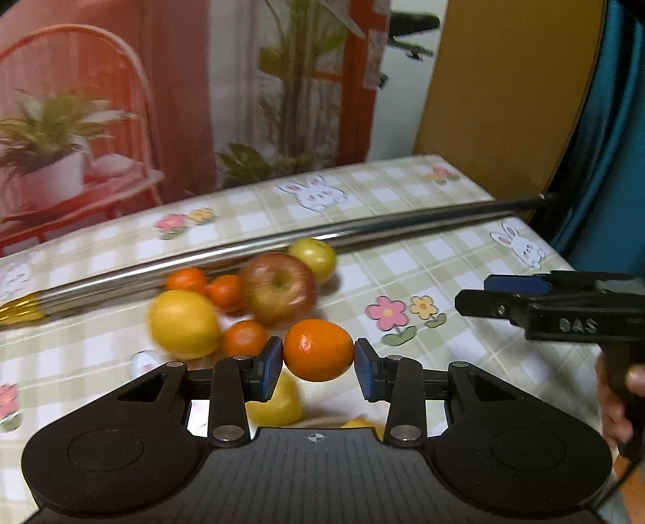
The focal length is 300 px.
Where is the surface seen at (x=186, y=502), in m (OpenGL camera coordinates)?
(-0.022, -0.040, -0.037)

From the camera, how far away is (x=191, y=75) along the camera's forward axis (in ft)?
1.343

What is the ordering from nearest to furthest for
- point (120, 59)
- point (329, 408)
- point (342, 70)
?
point (329, 408)
point (120, 59)
point (342, 70)

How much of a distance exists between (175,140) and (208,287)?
0.386 m

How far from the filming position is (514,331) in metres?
0.277

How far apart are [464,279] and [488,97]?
1.278ft

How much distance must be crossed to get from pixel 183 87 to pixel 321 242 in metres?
0.403

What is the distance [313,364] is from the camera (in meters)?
0.139

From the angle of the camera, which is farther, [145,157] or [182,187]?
[182,187]

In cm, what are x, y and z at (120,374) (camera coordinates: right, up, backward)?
(-17.0, -8.8, -21.1)

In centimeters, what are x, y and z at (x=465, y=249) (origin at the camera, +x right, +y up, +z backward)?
(19.6, 3.1, -36.2)

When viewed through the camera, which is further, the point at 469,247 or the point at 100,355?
the point at 469,247

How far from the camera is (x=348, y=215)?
1.271 ft

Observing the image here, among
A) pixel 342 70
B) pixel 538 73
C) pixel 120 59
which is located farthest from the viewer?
pixel 342 70

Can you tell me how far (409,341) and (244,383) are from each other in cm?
20.1

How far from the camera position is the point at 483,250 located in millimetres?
364

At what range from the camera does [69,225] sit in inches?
17.62

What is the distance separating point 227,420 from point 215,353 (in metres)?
0.188

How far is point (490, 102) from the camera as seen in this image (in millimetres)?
438

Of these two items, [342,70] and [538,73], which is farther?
[342,70]

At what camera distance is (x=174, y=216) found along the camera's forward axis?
14.37 inches

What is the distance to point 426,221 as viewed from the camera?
0.361 metres

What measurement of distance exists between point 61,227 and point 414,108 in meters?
1.150
